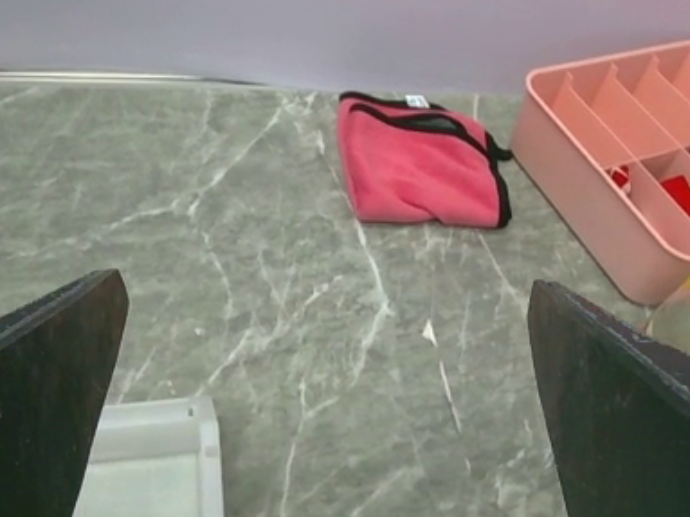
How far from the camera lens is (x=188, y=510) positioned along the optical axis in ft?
1.483

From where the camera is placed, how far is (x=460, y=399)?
1.750ft

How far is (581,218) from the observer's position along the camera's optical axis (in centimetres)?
63.3

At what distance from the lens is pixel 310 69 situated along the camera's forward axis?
712 millimetres

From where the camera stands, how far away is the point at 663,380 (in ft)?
0.297

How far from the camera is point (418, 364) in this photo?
0.544 metres

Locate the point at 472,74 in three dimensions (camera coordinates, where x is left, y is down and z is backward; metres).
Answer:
(-0.138, -0.198, -0.748)

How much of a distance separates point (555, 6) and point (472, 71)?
10.6cm

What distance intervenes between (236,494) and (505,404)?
0.207 m

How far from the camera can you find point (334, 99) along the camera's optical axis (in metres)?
0.710

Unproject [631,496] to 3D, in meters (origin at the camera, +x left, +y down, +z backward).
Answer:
(-0.039, 0.032, -0.097)

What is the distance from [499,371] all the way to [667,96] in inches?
14.69

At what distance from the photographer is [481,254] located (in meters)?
0.620

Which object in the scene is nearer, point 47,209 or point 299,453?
point 299,453

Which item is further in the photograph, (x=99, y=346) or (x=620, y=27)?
(x=620, y=27)

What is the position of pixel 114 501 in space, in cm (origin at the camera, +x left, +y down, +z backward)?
(14.3, 15.0, -44.8)

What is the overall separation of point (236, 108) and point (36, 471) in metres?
0.598

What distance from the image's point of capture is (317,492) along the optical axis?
47.6cm

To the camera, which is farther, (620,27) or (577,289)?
(620,27)

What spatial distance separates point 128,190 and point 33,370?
0.515 metres

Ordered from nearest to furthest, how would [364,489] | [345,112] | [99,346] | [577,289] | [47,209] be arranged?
1. [99,346]
2. [364,489]
3. [47,209]
4. [577,289]
5. [345,112]

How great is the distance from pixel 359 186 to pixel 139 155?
0.197m

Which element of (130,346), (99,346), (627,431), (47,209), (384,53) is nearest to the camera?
(627,431)
